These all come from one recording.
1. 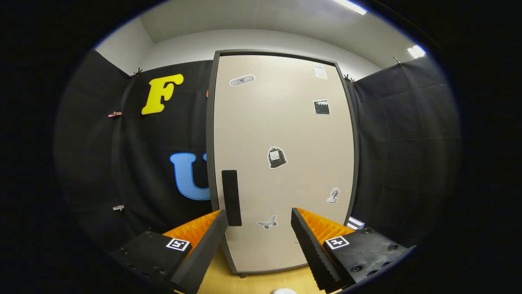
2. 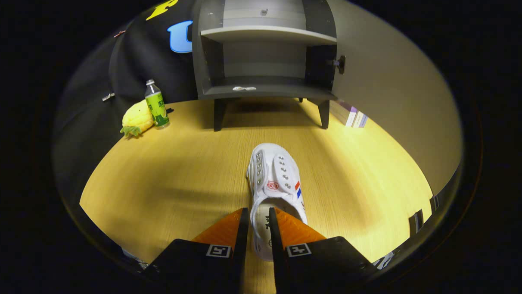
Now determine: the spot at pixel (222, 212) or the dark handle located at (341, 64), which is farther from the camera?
dark handle located at (341, 64)
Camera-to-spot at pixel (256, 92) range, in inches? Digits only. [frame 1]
12.2
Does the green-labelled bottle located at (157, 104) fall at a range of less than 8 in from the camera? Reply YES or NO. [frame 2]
NO
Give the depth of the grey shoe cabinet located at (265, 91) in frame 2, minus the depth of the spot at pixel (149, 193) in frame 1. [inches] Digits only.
-11.0
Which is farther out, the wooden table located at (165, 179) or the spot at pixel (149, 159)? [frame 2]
spot at pixel (149, 159)
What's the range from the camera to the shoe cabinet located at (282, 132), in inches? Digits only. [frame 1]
12.1
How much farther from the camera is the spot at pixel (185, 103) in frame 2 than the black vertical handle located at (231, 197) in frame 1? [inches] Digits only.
12.6
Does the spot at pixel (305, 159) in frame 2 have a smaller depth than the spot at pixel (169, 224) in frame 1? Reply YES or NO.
YES
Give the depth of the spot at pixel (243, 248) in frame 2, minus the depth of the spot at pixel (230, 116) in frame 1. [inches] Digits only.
-8.9
